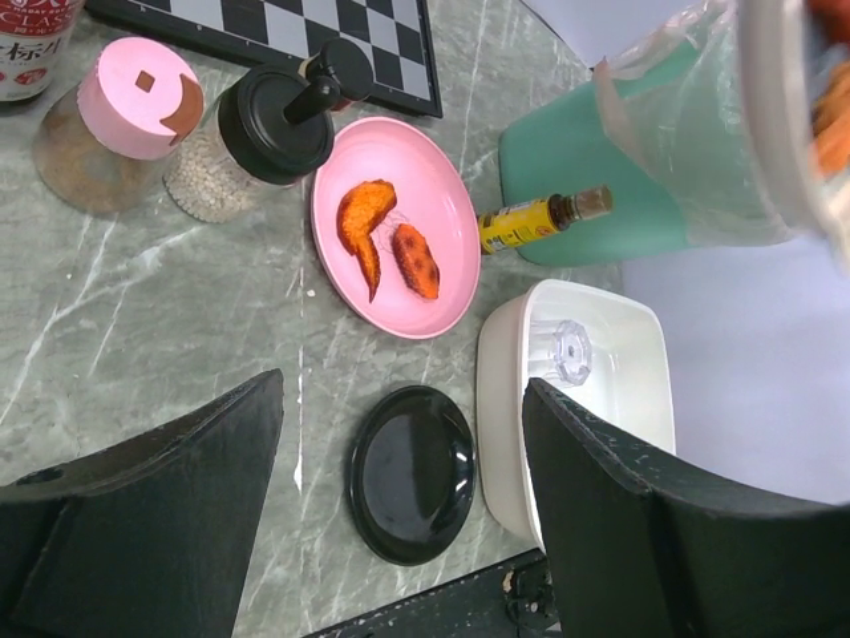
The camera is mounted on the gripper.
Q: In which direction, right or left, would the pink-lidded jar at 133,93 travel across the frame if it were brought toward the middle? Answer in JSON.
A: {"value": "right"}
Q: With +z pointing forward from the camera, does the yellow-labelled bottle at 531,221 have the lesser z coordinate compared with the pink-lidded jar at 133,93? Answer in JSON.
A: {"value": "no"}
